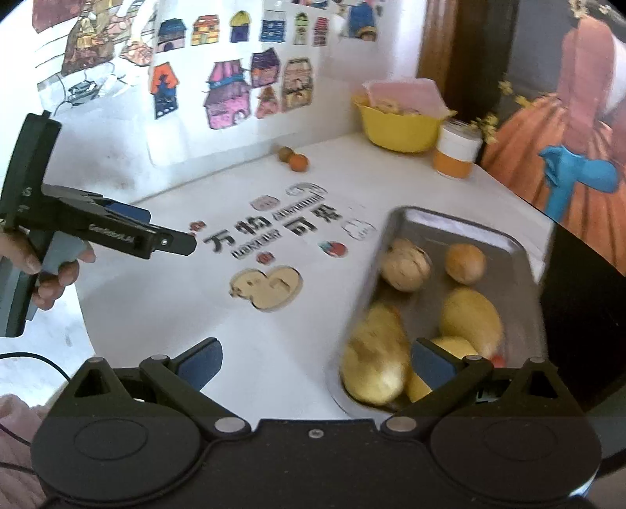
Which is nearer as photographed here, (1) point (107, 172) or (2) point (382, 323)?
(2) point (382, 323)

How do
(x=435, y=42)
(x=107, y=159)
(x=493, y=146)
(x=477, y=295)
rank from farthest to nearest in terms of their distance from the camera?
1. (x=493, y=146)
2. (x=435, y=42)
3. (x=107, y=159)
4. (x=477, y=295)

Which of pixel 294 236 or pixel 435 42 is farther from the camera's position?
pixel 435 42

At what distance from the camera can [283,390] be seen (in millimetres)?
216

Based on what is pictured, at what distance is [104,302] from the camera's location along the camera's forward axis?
25.3 centimetres

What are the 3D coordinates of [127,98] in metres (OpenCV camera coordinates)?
(-0.251, -0.227, 0.279)

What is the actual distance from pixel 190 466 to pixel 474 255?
1.042 ft

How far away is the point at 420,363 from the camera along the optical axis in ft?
0.383

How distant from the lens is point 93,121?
0.261 m

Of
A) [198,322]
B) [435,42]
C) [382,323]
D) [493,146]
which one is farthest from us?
[493,146]

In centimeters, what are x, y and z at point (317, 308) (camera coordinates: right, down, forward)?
(0.1, 3.7, 27.6)

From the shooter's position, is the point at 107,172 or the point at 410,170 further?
the point at 410,170

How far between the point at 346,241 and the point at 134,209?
25.0 cm

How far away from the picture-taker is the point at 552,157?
56.7 cm

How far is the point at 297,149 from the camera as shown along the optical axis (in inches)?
21.53

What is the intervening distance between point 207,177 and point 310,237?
0.227m

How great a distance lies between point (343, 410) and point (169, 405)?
0.545 ft

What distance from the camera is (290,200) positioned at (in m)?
0.408

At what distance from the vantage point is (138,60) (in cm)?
25.4

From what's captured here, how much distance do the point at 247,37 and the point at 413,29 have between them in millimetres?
442

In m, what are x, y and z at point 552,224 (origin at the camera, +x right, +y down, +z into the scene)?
(0.488, -0.094, 0.452)

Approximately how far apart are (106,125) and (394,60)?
0.655 m

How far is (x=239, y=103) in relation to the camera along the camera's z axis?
398 millimetres
